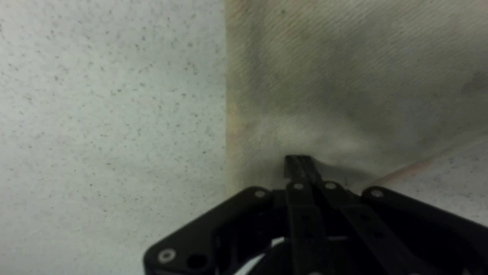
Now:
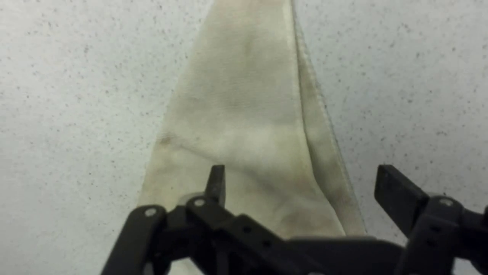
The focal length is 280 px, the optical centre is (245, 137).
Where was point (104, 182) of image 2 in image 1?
[114, 189]
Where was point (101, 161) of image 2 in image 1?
[99, 167]
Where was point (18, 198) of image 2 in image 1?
[37, 229]
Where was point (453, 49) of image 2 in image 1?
out of view
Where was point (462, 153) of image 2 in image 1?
out of view
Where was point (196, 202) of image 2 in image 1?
on the gripper
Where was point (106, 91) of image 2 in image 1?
[60, 77]
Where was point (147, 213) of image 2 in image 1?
on the gripper
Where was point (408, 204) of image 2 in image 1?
on the gripper
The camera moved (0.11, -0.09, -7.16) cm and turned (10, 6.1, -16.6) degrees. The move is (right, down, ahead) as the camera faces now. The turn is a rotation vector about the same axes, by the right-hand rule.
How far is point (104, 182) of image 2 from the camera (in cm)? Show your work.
Same point in image 1: (114, 189)
Lens distortion: small
Corrected for the turn = (114, 189) rotated by (-10, -6.1, 16.6) degrees = (52, 197)
Shift in x = 52 - 104 = -52 px
Pixels from centre = 52 - 245 = -193 px
Depth = (focal length * move right - pixels from centre * move ahead) / shift = (280 * 0.11 - (-193) * (-7.16)) / (-52) = (30.8 - 1381.88) / (-52) = -1351.08 / (-52) = 26.0 cm
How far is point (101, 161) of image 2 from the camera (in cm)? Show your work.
Same point in image 1: (99, 167)
Lens distortion: small
Corrected for the turn = (99, 167) rotated by (-10, -6.1, 16.6) degrees = (45, 169)
Shift in x = 45 - 101 = -56 px
Pixels from centre = 45 - 245 = -200 px
Depth = (focal length * move right - pixels from centre * move ahead) / shift = (280 * 0.11 - (-200) * (-7.16)) / (-56) = (30.8 - 1432) / (-56) = -1401.2 / (-56) = 25.0 cm
